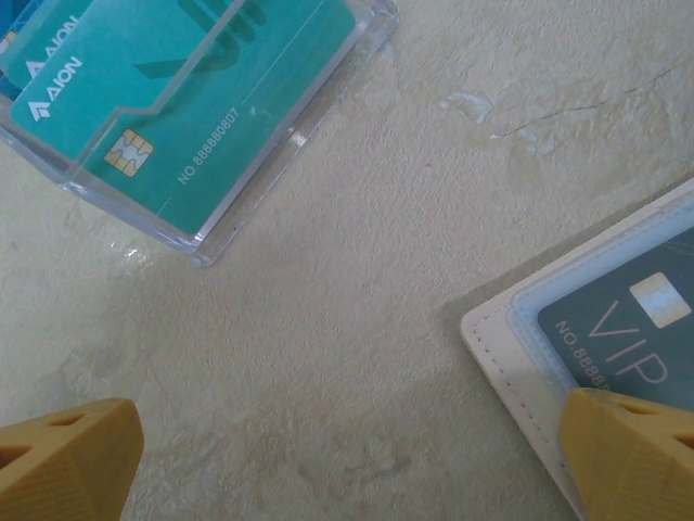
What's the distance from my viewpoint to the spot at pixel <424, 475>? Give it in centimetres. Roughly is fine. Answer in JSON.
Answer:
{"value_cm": 11}
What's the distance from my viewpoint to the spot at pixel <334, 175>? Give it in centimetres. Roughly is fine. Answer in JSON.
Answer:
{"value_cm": 13}
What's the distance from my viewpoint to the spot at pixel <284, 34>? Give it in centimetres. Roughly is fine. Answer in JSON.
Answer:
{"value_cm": 12}
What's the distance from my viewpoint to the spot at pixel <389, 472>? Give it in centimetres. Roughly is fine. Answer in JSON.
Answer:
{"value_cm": 11}
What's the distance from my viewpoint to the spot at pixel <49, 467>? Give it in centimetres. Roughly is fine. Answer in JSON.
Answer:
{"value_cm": 7}
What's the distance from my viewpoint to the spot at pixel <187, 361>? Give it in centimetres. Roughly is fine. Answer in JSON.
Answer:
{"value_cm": 13}
